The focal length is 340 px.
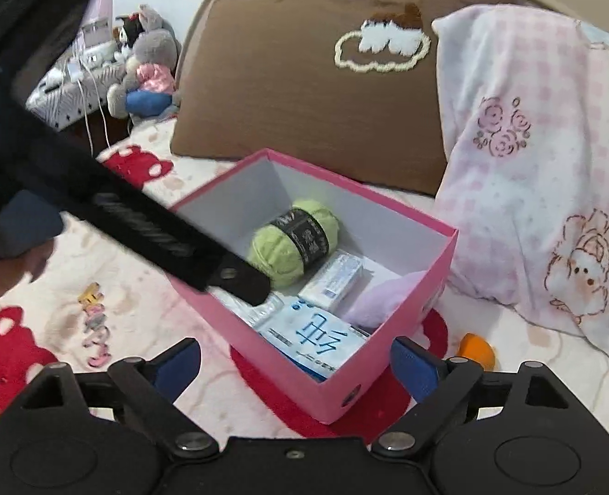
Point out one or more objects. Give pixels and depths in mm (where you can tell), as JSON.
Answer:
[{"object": "green yarn ball", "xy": [291, 240], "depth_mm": 385}, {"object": "pink box", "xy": [383, 359]}, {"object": "blue tissue pack", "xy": [319, 336], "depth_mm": 334}, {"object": "small pink hair clip", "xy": [98, 361], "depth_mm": 349}, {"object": "orange egg-shaped sponge", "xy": [475, 351]}]

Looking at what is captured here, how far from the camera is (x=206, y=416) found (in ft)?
0.985

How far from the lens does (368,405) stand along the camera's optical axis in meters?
0.305

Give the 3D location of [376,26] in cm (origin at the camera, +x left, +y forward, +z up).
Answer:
(-10.8, 42.8, 33.0)

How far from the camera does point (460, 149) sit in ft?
1.235

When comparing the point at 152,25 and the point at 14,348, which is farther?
the point at 152,25

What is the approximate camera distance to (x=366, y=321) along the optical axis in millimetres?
337

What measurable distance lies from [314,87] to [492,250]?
14.17 inches

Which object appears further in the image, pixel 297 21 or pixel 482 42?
pixel 297 21

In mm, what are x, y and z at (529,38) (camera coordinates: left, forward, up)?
(-258, 274, 242)

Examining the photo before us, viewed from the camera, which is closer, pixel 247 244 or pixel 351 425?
pixel 351 425

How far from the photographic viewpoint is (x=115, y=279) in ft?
1.478

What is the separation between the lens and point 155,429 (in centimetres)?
5.5

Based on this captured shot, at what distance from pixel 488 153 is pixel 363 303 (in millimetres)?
230

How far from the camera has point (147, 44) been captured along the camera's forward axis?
965 millimetres

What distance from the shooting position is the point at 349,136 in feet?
1.651

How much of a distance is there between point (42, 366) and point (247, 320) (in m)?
0.289

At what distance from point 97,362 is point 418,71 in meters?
0.561
